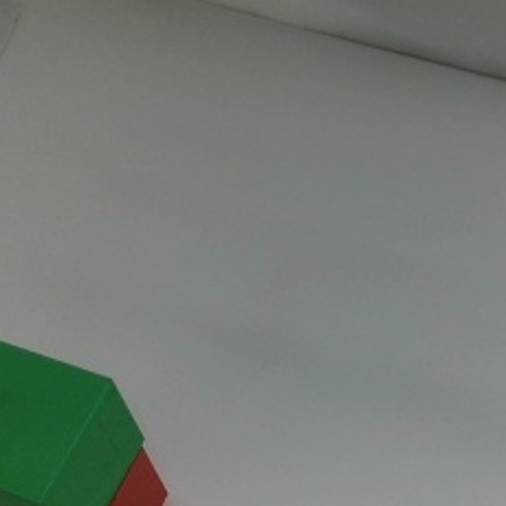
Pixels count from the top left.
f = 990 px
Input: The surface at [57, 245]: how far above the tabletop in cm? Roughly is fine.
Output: Its height is 0cm.
